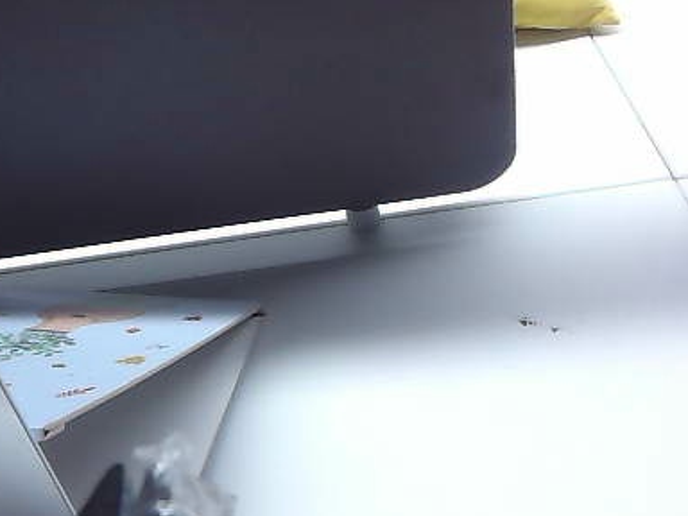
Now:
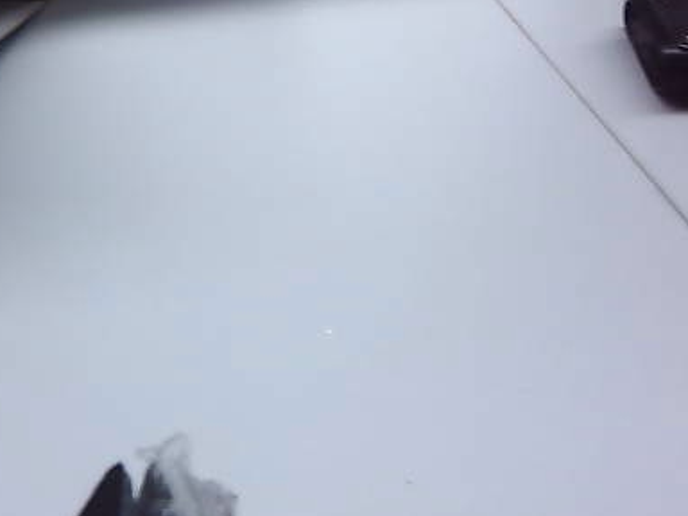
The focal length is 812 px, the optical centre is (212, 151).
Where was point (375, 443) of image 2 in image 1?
out of view
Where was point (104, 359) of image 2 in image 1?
out of view
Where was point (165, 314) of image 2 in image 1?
out of view
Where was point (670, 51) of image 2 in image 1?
out of view
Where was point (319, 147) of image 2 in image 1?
out of view
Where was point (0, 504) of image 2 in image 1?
out of view
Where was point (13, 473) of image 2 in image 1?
out of view
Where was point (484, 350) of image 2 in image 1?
out of view
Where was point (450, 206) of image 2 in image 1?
out of view
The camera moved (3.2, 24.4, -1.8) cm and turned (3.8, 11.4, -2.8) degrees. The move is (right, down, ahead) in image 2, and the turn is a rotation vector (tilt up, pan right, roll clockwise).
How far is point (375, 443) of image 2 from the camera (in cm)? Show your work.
Match in image 1: out of view, so can't triangulate
Estimated depth ~ 24.8 cm
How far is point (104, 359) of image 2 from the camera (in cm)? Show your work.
Match in image 1: out of view, so can't triangulate
Estimated depth ~ 28.4 cm
